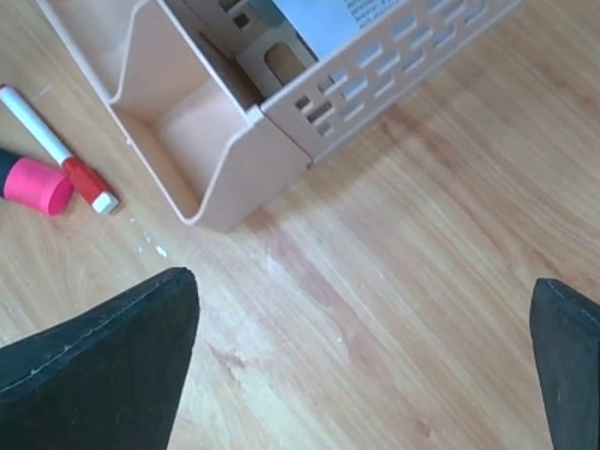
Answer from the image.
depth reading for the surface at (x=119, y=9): 39.8 cm
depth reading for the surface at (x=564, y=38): 33.5 cm
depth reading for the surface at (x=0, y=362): 9.8 cm
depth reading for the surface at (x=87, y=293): 39.4 cm
